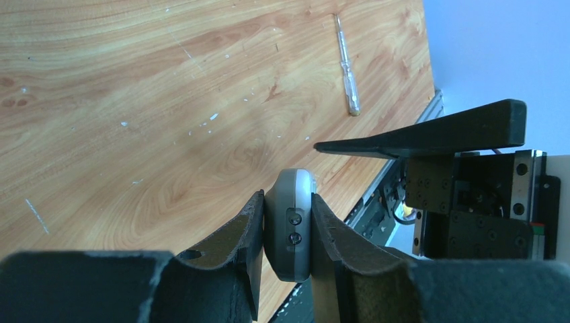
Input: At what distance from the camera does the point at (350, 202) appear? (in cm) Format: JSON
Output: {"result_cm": 41.6}
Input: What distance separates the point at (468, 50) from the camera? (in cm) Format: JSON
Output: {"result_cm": 64.1}
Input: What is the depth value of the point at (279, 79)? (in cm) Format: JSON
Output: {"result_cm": 29.8}
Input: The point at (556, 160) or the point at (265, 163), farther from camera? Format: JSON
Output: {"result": "point at (265, 163)"}
